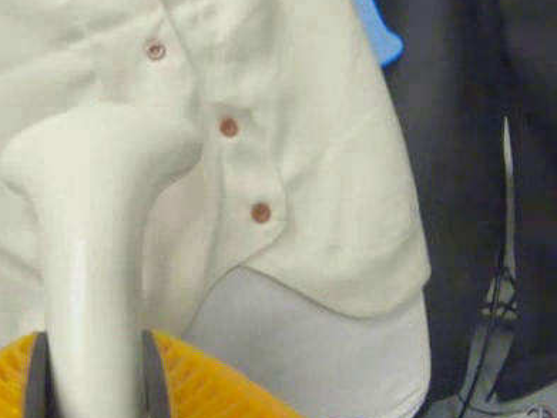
Query: What's the z-distance of the cream buttoned shirt at pixel [90, 33] from the camera, in mm? Roughly is fine. Spell it out.
Result: three hundred millimetres
Query: The garment steamer at pixel [97, 247] is how far from the camera, in mm? Roughly is fine. Spell it out.
Result: one hundred forty-six millimetres
Query: distance the garment steamer at pixel [97, 247] and the cream buttoned shirt at pixel [90, 33]
Use mm. Roughly is fine. Spell it out.
Result: two hundred thirty-eight millimetres
Query: Check whether the distance from the camera to point [74, 358] is below 50 millimetres.
Result: no
Query: Between point [90, 0] and point [279, 348], which is further from where the shot was taken?
Result: point [279, 348]
Query: I need the actual distance from point [328, 194] to point [74, 358], not the on-screen one. Use mm. Roughly is fine. Spell it out.
Result: two hundred sixty-nine millimetres
Query: Point [328, 194] and point [97, 361]: which of them is farther from the lens?
Result: point [328, 194]
Query: Determine the distance from point [448, 10] to point [90, 0]. Use mm. Roughly is fine. Spell it out.
Result: seven hundred fifty-seven millimetres
